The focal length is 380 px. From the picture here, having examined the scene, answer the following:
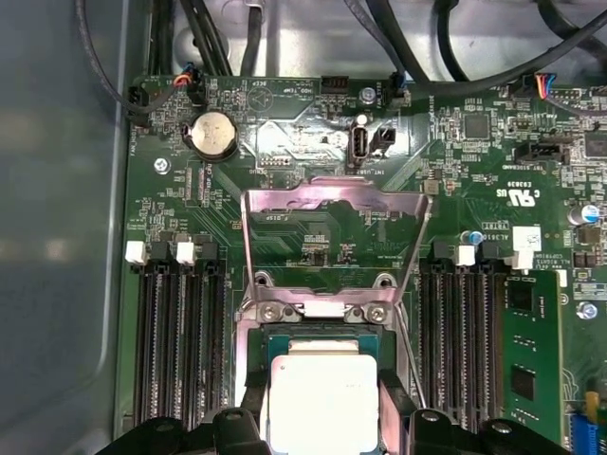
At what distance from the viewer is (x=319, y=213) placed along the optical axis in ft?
0.564

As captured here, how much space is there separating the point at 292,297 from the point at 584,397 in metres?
0.139

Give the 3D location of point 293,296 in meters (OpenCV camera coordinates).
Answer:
(-0.003, 0.028, 0.165)

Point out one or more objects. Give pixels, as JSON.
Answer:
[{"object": "cpu cover", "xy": [332, 186]}]

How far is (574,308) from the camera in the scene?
6.70 inches

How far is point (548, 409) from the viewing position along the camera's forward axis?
5.43 inches

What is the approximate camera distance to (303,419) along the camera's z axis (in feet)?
0.478

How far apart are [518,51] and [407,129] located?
80mm

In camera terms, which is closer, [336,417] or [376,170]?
[336,417]

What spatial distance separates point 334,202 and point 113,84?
109mm

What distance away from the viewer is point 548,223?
0.174m

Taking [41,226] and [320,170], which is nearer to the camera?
[41,226]

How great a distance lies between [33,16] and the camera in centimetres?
11.3

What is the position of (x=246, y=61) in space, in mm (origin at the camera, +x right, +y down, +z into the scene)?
(-29, -88, 193)

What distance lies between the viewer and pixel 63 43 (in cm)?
12.8

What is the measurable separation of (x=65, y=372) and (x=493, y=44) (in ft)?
0.801

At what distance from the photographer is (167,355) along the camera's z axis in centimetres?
16.3

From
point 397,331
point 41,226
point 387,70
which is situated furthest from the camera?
point 387,70
